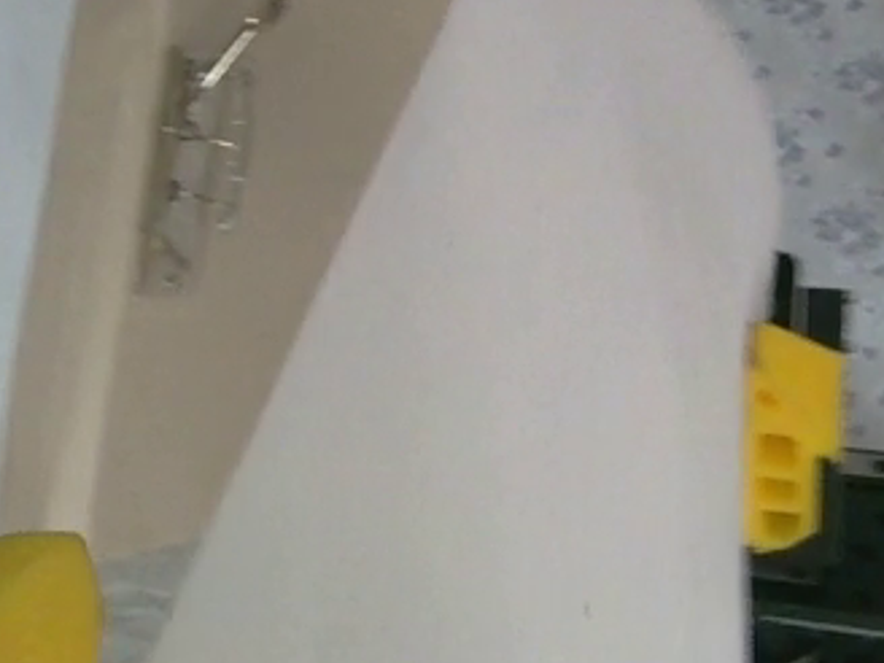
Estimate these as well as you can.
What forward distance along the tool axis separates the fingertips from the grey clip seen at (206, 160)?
331 mm
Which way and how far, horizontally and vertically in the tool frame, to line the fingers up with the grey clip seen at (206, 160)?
131 mm to the left / 105 mm down
